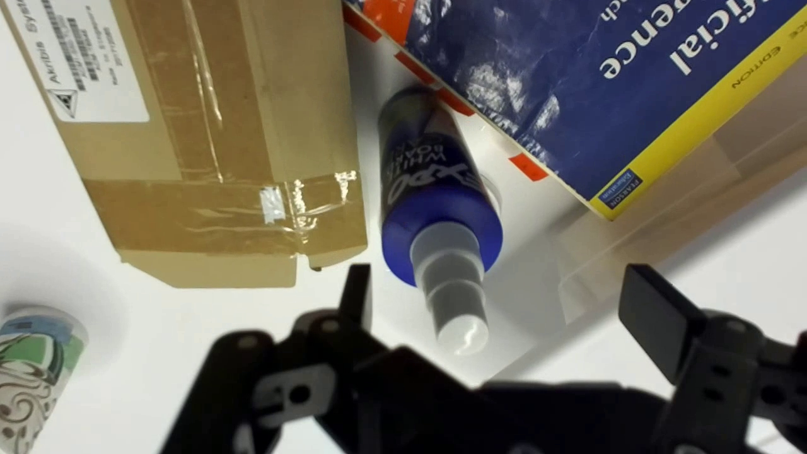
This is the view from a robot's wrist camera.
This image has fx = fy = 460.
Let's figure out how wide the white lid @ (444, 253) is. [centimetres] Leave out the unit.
2.0
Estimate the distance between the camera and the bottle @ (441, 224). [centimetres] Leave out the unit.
18.0
